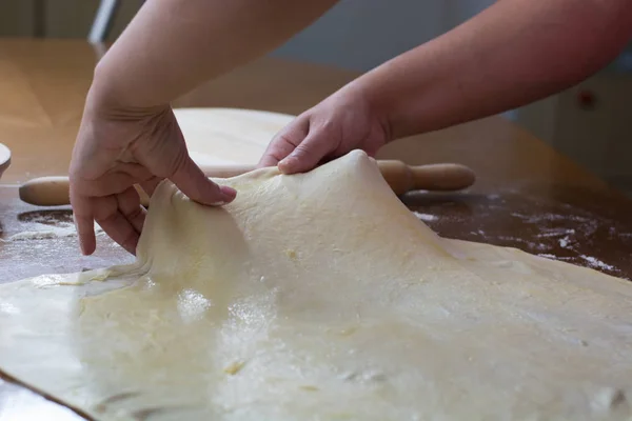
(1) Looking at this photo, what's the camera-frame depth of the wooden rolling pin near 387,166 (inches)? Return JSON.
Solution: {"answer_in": 41.8}
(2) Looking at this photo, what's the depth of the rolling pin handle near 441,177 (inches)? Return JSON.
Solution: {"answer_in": 44.1}
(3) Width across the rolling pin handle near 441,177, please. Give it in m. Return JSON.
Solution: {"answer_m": 0.025}
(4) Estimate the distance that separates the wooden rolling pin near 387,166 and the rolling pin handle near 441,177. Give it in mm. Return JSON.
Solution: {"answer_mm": 81}
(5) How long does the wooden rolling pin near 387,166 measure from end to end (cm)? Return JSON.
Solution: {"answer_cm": 41.6}
